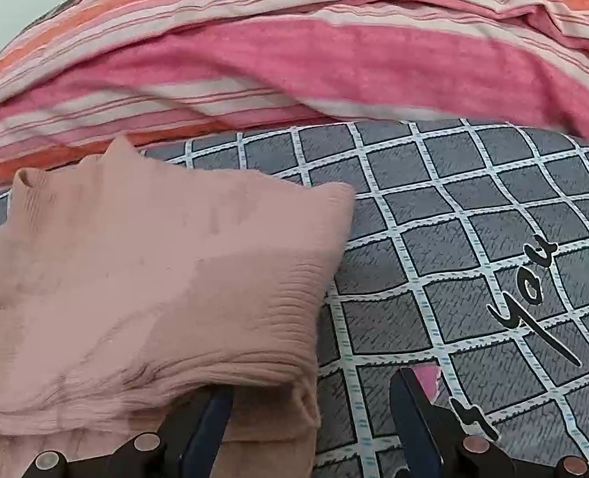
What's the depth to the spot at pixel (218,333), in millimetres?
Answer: 110
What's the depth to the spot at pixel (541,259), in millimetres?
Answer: 164
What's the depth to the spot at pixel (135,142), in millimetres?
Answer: 318
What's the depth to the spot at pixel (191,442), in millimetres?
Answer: 68
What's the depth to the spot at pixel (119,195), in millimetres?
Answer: 243
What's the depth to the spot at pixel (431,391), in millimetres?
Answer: 123
